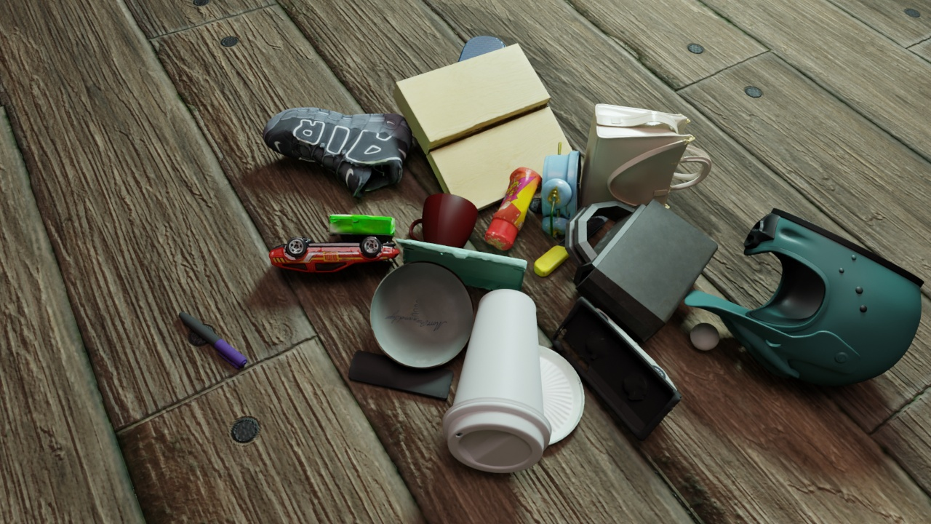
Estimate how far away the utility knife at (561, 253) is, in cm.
108.0
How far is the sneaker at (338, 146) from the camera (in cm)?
111.8
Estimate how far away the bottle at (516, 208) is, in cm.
107.4
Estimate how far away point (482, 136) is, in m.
1.12
